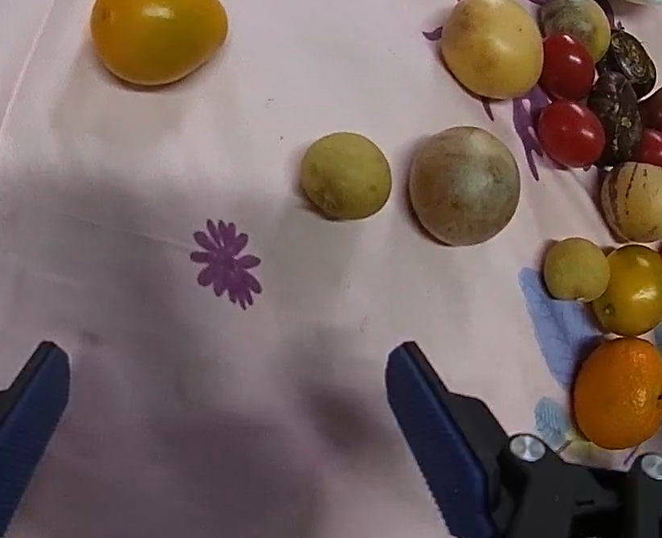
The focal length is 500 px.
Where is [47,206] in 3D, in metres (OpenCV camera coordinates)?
(-0.082, -0.017, 0.126)

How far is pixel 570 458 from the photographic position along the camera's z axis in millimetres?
187

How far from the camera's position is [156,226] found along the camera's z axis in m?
0.138

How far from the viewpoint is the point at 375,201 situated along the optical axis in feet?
0.490

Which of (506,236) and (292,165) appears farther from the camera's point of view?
(506,236)

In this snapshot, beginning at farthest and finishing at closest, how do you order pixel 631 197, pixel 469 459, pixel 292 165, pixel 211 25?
pixel 631 197, pixel 292 165, pixel 211 25, pixel 469 459

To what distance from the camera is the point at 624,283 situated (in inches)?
6.98

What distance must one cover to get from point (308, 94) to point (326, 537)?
14.8 centimetres

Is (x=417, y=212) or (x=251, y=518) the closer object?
(x=251, y=518)

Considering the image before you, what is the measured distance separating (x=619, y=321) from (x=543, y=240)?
49 millimetres

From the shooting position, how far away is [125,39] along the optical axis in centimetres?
12.1

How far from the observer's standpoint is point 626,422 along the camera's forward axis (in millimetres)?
163

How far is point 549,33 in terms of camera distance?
21.2 cm

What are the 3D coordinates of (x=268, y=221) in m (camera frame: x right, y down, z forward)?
(-0.019, -0.015, 0.152)

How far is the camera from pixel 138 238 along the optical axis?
136 millimetres

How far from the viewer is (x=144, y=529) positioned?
12.4 centimetres

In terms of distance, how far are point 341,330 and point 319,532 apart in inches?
2.62

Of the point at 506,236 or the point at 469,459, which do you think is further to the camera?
the point at 506,236

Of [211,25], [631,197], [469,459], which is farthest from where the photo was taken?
[631,197]

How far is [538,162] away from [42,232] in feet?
0.639

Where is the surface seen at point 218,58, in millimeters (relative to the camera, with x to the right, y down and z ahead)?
(-36, -71, 153)

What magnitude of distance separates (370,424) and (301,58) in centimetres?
12.7

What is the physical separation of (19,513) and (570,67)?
26.6 centimetres
